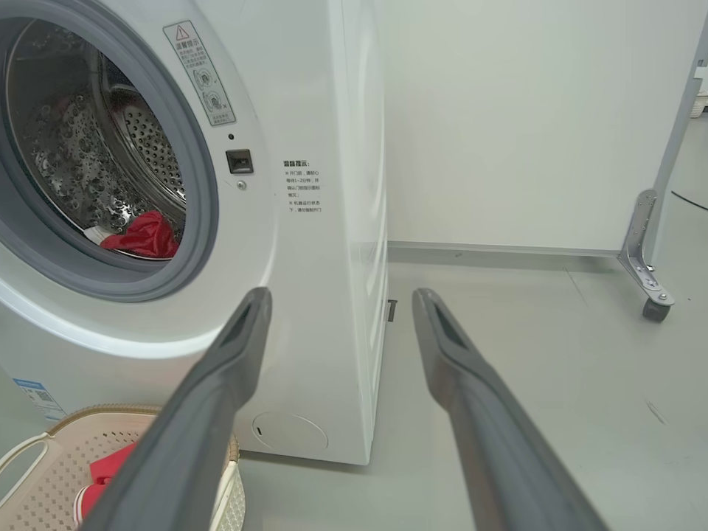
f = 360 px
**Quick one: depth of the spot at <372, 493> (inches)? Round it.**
approximately 20 inches

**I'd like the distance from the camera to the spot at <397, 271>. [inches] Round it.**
approximately 40 inches

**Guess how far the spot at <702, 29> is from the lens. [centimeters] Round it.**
approximately 65 centimeters

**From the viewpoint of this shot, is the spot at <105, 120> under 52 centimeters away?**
no

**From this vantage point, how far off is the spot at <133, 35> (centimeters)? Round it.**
approximately 28 centimeters

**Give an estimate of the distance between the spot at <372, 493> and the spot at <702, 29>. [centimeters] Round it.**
approximately 94 centimeters

